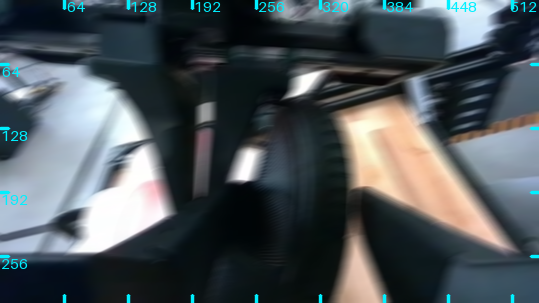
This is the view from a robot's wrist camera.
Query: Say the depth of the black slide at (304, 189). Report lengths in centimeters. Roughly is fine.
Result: approx. 10 cm
